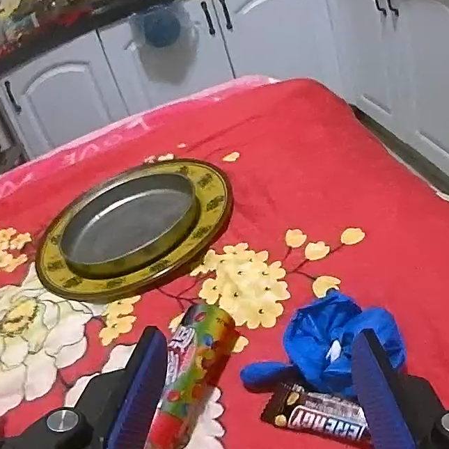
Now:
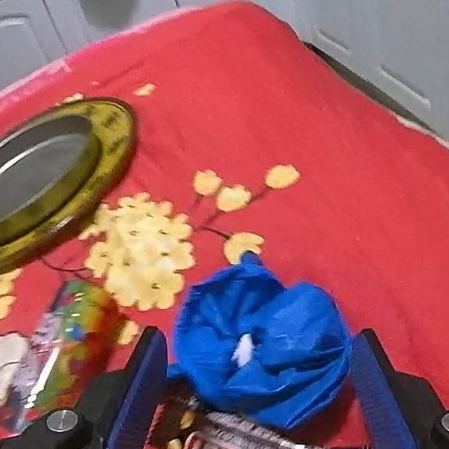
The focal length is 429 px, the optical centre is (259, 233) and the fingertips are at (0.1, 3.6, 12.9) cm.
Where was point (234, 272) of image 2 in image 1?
[328, 300]
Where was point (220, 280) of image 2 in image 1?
[317, 305]
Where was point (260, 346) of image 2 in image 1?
[347, 346]
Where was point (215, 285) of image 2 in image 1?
[314, 308]
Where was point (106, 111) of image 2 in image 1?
[200, 172]
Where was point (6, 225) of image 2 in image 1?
[124, 261]
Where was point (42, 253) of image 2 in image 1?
[158, 285]
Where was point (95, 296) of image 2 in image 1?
[219, 315]
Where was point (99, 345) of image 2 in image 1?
[220, 351]
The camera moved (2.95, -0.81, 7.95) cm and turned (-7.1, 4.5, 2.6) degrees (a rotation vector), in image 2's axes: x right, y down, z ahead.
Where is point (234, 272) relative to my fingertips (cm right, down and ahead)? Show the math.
In image 1: (328, 300)
Lens distortion: small
With the camera's turn undone = (328, 300) rotated by (7.1, -4.5, -2.6) degrees = (295, 244)
Parallax in x = 295 - 234 = 61 px
Pixels from centre = 295 - 259 = 36 px
Depth = (focal length × move right - pixels from centre × move ahead) / parallax = (429 × 2.95 - 36 × 7.95) / 61 = (1265.55 - 286.2) / 61 = 979.35 / 61 = 16.1 cm
Right of the camera = (x - centre x) × depth / focal length = (234 - 259) × 16.1 / 429 = -0.9 cm
Down from the camera = (y - centre y) × depth / focal length = (272 - 233) × 16.1 / 429 = 1.5 cm
Offset = (right, down, depth) - fingertips = (-0.9, 1.5, 16.1) - (0.1, 3.6, 12.9) = (-1.0, -2.1, 3.2) cm
If I closed now, would that point be between the fingertips? no
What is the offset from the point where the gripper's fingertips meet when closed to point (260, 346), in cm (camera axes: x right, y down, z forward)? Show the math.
In image 1: (347, 346)
Lens distortion: small
With the camera's turn undone = (347, 346) rotated by (7.1, -4.5, -2.6) degrees = (314, 286)
Parallax in y = 286 - 346 = -60 px
Pixels from centre = 286 - 233 = 53 px
Depth = (focal length × move down - pixels from centre × move ahead) / parallax = (429 × (-0.81) - 53 × 7.95) / (-60) = (-347.49 - 421.35) / (-60) = -768.84 / (-60) = 12.8 cm
Right of the camera = (x - centre x) × depth / focal length = (260 - 259) × 12.8 / 429 = 0.0 cm
Down from the camera = (y - centre y) × depth / focal length = (346 - 233) × 12.8 / 429 = 3.4 cm
Offset = (right, down, depth) - fingertips = (0.0, 3.4, 12.8) - (0.1, 3.6, 12.9) = (-0.1, -0.2, -0.1) cm
If I closed now, would that point be between the fingertips? yes
